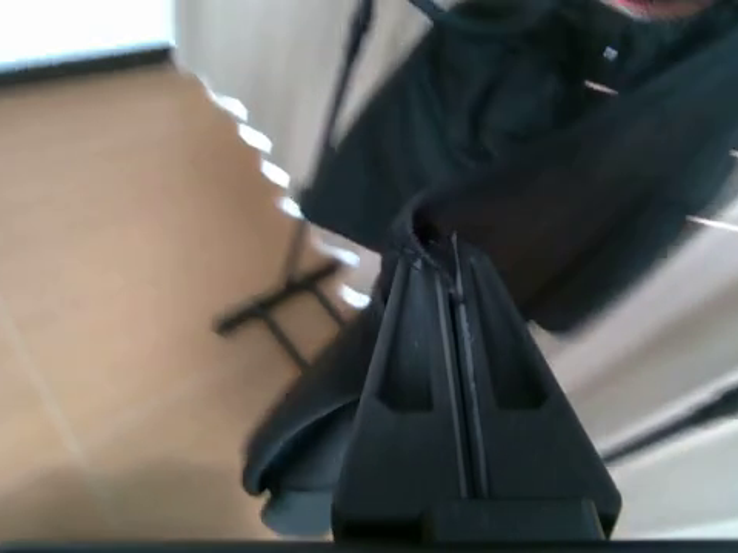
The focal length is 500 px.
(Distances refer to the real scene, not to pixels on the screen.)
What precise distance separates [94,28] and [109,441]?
1244 mm

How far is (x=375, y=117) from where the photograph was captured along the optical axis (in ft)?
1.866

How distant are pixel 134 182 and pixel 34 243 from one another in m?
0.313

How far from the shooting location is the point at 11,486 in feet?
3.371

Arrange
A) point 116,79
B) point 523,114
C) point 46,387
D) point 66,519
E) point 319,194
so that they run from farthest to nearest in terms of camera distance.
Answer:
1. point 116,79
2. point 46,387
3. point 66,519
4. point 319,194
5. point 523,114

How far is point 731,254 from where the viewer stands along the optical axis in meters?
0.689

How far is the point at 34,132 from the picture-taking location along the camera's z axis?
1.519 metres

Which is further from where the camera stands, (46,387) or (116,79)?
(116,79)

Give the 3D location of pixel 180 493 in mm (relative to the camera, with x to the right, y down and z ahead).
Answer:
(-398, 464, 1089)

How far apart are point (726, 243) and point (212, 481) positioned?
108.5 cm

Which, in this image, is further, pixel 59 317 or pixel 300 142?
pixel 300 142

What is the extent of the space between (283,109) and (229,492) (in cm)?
105.8

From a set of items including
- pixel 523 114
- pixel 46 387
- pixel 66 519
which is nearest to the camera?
pixel 523 114

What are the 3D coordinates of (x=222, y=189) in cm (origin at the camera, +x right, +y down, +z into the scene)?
(-44.7, -26.8, 158.2)

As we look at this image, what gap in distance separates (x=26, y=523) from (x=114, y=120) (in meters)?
1.155

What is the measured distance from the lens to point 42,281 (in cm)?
127.4

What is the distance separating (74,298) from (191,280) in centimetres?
27.1

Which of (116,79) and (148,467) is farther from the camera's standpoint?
(116,79)

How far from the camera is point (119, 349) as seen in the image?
1229mm

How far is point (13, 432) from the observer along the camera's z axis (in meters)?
1.081

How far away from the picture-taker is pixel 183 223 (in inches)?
58.03

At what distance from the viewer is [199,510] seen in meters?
1.078

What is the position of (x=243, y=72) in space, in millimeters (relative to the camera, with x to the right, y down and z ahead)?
(-396, -654, 1631)
